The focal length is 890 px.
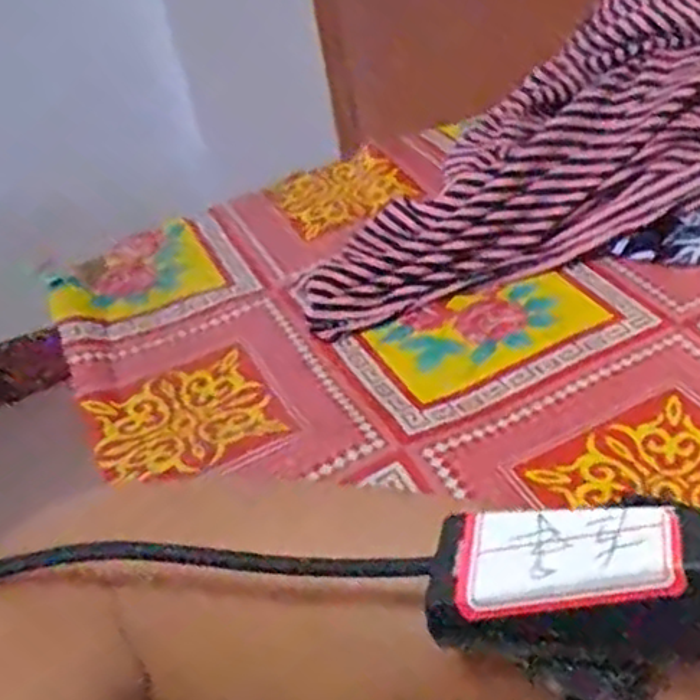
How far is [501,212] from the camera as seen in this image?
1.510 ft

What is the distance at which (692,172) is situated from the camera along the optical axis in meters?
0.445

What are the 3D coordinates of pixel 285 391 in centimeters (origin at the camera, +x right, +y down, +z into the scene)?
(-3.0, 1.9, 42.4)

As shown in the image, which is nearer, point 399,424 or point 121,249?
point 399,424

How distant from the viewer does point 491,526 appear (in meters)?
0.222

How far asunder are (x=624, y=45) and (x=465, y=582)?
370 millimetres

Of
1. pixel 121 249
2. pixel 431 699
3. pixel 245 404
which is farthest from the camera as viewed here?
pixel 121 249

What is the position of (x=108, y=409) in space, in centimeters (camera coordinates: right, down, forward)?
(-11.3, 2.8, 43.3)

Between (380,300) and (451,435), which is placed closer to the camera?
(451,435)

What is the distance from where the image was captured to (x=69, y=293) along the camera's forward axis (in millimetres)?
502

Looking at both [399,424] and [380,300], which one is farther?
[380,300]

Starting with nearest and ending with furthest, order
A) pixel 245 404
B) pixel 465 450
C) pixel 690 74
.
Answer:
pixel 465 450
pixel 245 404
pixel 690 74

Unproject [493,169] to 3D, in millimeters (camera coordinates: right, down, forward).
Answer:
(76, -95, 462)

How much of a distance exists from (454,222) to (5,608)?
0.288m

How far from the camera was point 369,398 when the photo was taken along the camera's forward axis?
0.407 meters

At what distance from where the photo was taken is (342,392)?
0.410 m

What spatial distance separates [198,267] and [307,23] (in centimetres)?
19.1

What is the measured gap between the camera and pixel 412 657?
26.7cm

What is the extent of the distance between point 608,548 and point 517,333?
0.772 feet

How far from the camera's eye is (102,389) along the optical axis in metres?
0.442

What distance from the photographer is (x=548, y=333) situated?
42.4 centimetres

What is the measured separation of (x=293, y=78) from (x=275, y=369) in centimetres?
27.3

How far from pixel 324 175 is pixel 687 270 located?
0.243 meters
